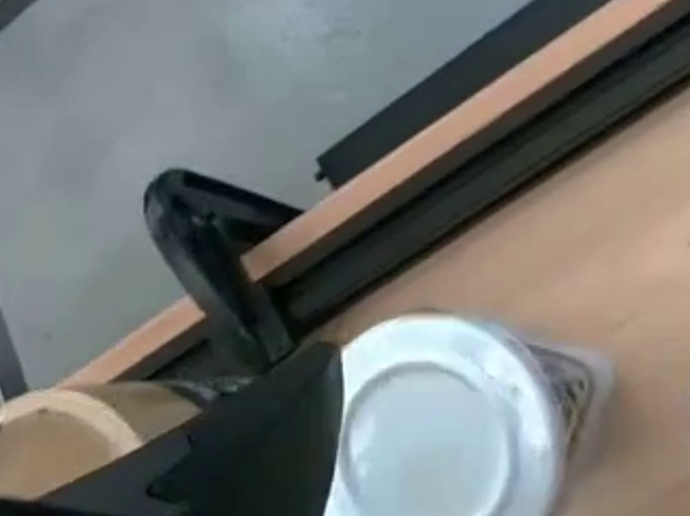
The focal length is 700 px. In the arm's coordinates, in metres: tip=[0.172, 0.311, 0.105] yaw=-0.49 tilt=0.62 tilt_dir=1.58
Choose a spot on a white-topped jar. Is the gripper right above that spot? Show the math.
White-topped jar: pixel (438, 444)
Where the gripper would land: (510, 379)
Gap right in the picture ≈ -0.012 m
Gap up in the picture ≈ -0.011 m
Picture right, in the arm's axes = (cos(yaw), sin(yaw)) = (cos(-0.49), sin(-0.49)) = (0.882, -0.471)
Picture up, in the arm's axes = (-sin(yaw), cos(yaw)) = (0.471, 0.882)
Move = gap right · picture right + gap up · picture up = -0.012 · (0.882, -0.471) + (-0.011) · (0.471, 0.882) = (-0.016, -0.004) m
New position = tip + move = (0.172, 0.311) + (-0.016, -0.004) = (0.156, 0.307) m
Length of the move = √((-0.016)² + (-0.004)²) = 0.016 m
Lined up (within 0.02 m)? 0.016 < 0.02, so yes
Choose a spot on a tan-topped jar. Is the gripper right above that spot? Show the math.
Tan-topped jar: pixel (37, 442)
Where the gripper would land: (510, 379)
Gap right in the picture ≈ -0.094 m
Gap up in the picture ≈ -0.011 m
Picture right, in the arm's axes = (cos(yaw), sin(yaw)) = (cos(-0.49), sin(-0.49)) = (0.882, -0.471)
Picture up, in the arm's axes = (-sin(yaw), cos(yaw)) = (0.471, 0.882)
Move = gap right · picture right + gap up · picture up = -0.094 · (0.882, -0.471) + (-0.011) · (0.471, 0.882) = (-0.088, 0.035) m
New position = tip + move = (0.172, 0.311) + (-0.088, 0.035) = (0.084, 0.346) m
Length of the move = √((-0.088)² + 0.035²) = 0.095 m
Lined up (within 0.02 m)? 0.095 ≥ 0.02, so no
